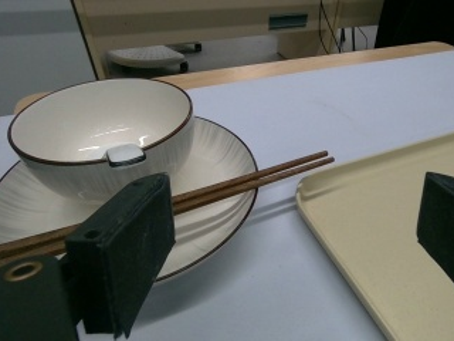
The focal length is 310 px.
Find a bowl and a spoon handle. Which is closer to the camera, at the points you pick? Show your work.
Bowl: at (97, 128), depth: about 24.9 cm
Spoon handle: at (125, 155), depth: about 15.2 cm
Depths: 15.2 < 24.9
Closer: spoon handle
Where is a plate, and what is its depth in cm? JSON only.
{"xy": [212, 162], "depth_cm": 27.4}
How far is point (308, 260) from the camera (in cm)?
21.4
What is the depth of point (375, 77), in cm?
46.1
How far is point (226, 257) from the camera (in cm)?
21.3
